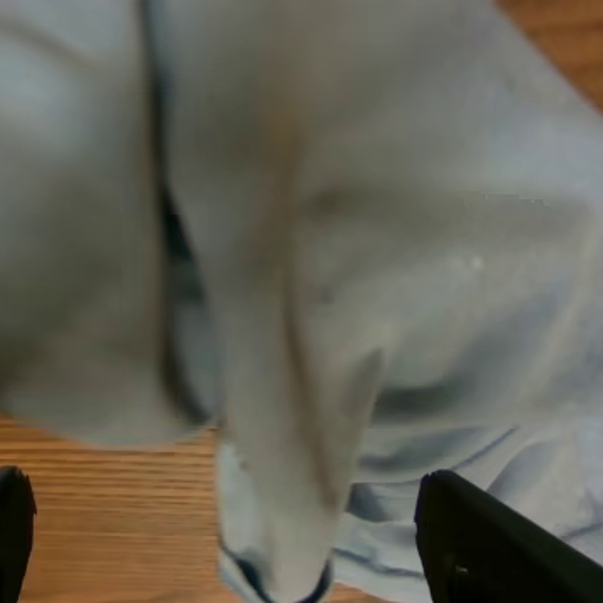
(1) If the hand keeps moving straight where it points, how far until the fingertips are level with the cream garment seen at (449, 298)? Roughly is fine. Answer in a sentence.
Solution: Measured along the approach axis, the fingertips are short of the cream garment seen at (449, 298) by 93 mm.
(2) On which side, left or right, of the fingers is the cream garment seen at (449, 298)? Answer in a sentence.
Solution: Horizontally, the cream garment seen at (449, 298) is offset from the gripper to the right.
